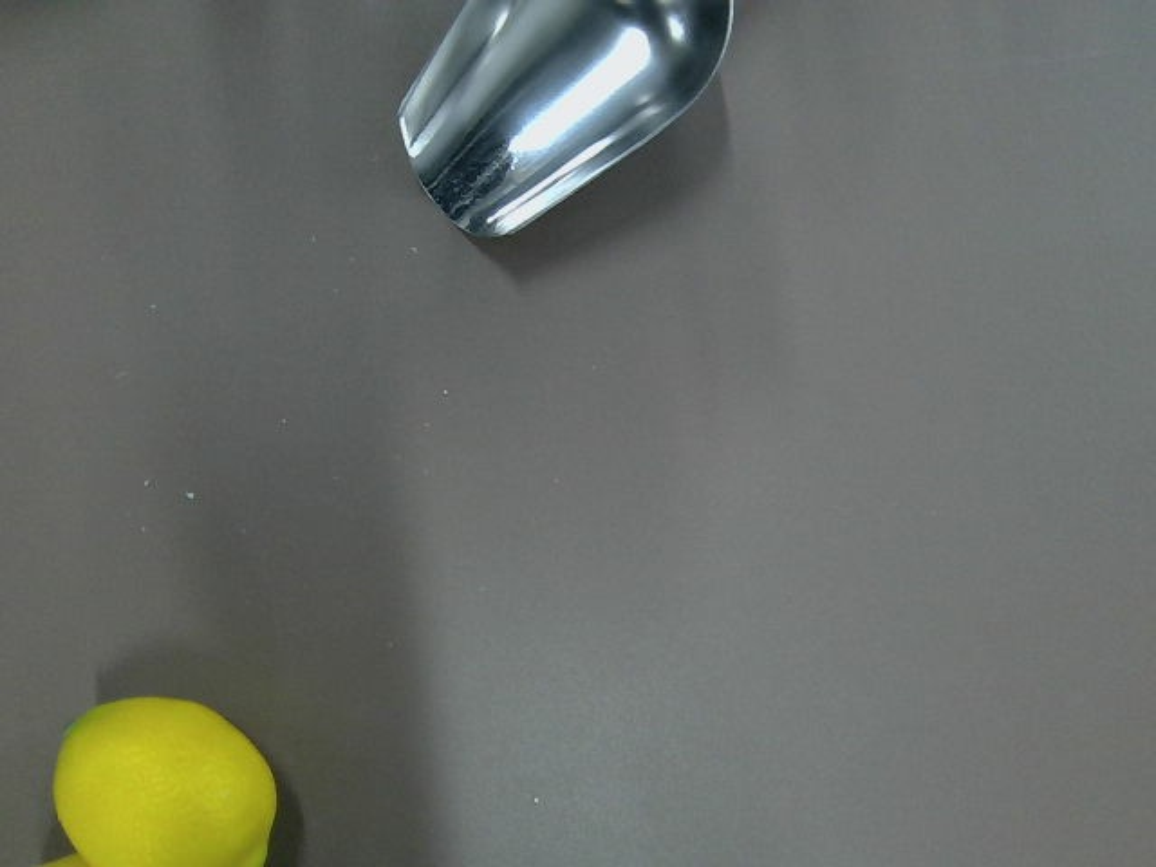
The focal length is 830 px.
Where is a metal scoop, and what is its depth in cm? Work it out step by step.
Location: (559, 109)
Opposite edges: (398, 118), (676, 118)
Apparent size = 676 - 398 = 278 px
Physical size ≈ 11.3 cm
Depth = focal length * physical size / apparent size = 830 * 11.3 / 278 = 33.7 cm
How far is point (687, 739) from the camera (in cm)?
35.6
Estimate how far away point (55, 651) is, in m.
0.357
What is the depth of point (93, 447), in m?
0.356
